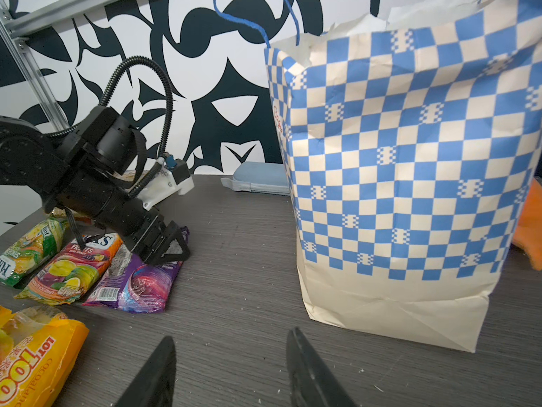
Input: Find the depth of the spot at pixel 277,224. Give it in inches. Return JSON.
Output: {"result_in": 17.5}
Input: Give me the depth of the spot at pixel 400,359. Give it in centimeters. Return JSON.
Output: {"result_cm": 26.6}
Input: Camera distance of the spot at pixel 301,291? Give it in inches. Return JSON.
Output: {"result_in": 13.1}
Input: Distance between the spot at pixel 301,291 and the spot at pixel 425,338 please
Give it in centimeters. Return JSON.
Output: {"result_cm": 13.4}
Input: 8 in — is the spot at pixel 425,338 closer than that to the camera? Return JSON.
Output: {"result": false}
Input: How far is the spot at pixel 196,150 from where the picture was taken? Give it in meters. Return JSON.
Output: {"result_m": 0.650}
